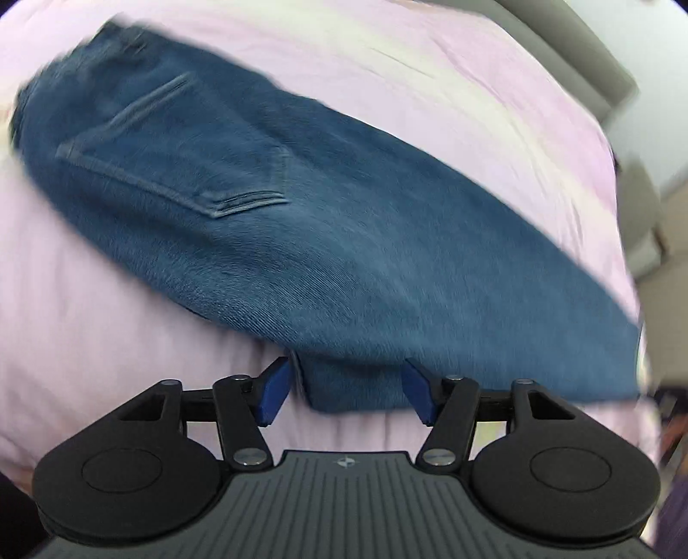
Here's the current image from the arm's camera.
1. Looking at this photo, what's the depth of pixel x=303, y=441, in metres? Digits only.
0.180
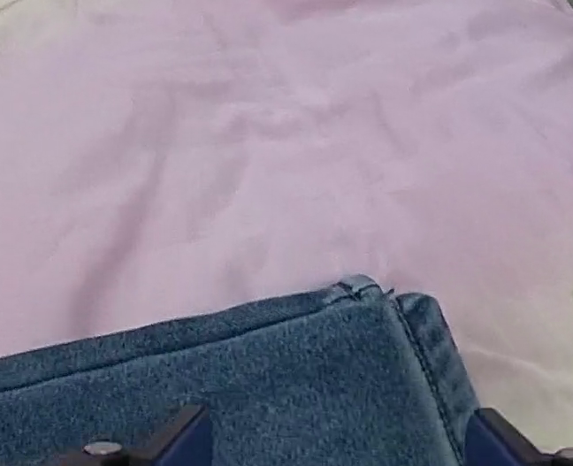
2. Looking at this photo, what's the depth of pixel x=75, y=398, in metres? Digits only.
0.213
